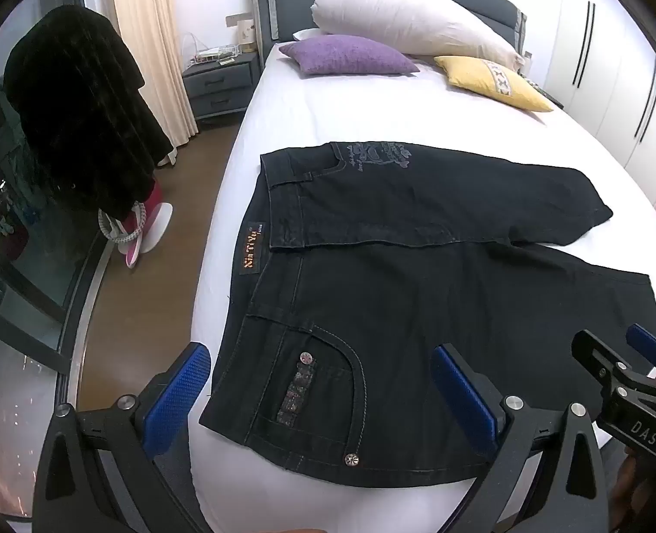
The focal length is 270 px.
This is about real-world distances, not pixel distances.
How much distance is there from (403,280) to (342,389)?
0.117m

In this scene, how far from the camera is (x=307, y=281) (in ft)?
0.813

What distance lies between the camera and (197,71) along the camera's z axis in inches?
43.84

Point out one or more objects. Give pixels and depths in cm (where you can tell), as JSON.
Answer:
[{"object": "nightstand", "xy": [220, 87], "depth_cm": 122.8}, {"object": "white bed", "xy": [328, 115], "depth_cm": 47.6}, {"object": "stand", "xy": [77, 120]}]

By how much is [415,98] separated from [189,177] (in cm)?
118.0

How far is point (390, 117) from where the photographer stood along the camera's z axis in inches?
19.06

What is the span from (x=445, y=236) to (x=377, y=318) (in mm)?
135

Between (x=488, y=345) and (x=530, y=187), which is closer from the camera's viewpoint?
(x=488, y=345)

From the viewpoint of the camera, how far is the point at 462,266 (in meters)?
0.260

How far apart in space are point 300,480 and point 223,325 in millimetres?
157

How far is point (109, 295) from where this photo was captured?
897 millimetres

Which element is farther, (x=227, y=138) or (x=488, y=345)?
(x=227, y=138)

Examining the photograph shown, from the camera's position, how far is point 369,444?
170 millimetres

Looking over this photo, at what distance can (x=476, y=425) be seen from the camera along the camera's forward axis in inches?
2.73

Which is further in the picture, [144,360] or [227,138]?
[227,138]

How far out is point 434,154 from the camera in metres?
0.399

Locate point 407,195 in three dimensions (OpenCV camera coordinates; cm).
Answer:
(10.6, -9.4, 33.5)

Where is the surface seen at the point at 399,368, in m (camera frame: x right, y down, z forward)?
(0.060, 0.084, 0.205)
